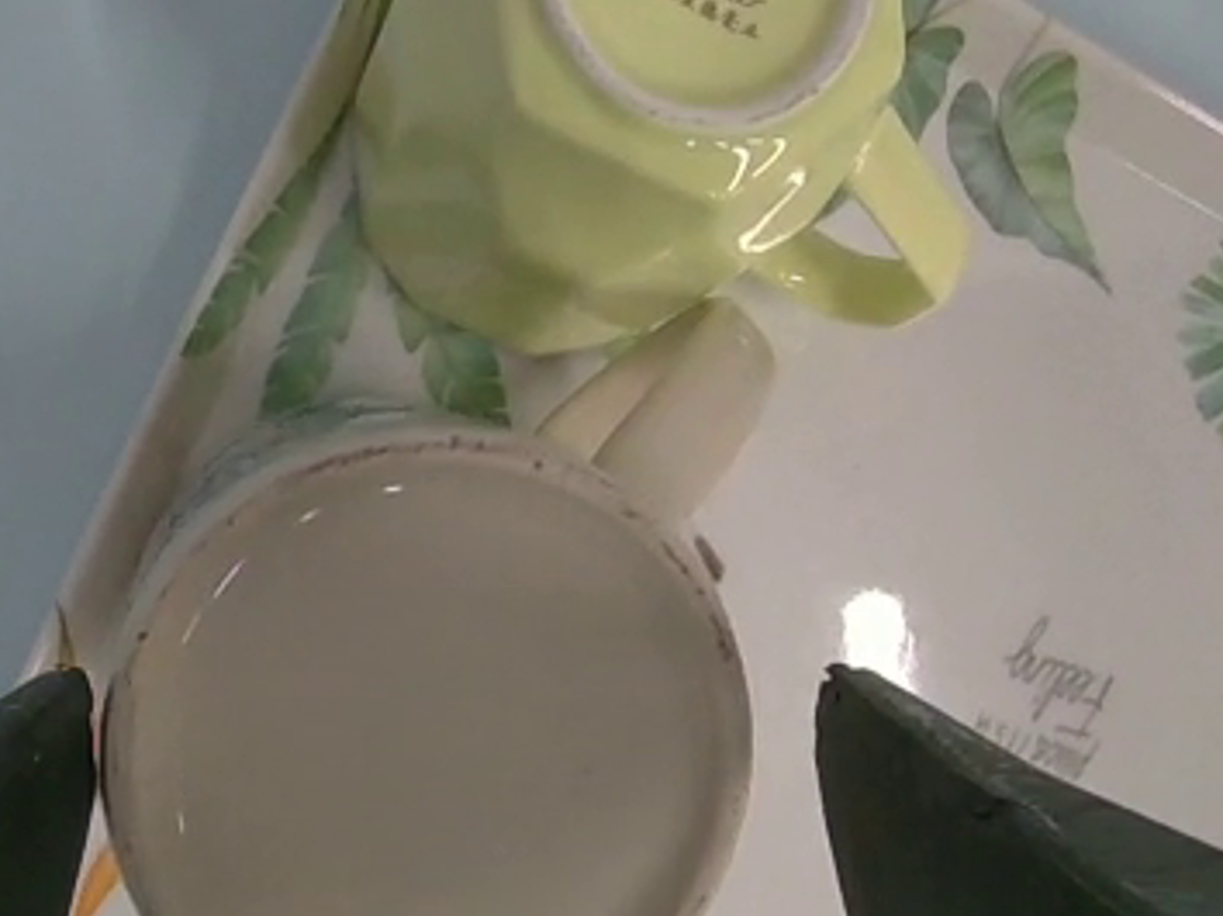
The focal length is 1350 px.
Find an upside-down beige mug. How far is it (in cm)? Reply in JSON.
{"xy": [409, 810], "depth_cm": 15.1}
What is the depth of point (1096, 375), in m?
0.311
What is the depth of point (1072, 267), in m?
0.308
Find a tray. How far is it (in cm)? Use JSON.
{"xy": [1152, 603], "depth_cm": 31.6}
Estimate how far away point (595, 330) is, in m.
0.261
